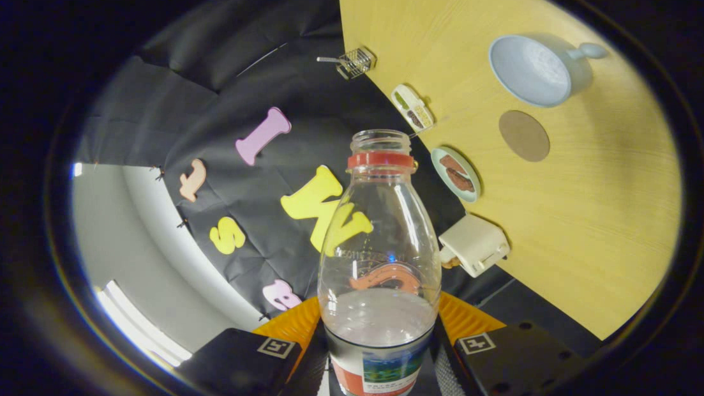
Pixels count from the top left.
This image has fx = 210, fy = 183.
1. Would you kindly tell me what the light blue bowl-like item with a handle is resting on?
On the wooden table
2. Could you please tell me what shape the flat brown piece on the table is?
The flat brown piece is round.
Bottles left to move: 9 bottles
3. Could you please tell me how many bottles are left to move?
There are 9 bottles left to move.
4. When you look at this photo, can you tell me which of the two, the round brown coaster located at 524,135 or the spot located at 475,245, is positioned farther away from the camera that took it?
The spot located at 475,245.
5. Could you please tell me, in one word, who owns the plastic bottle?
Unknown
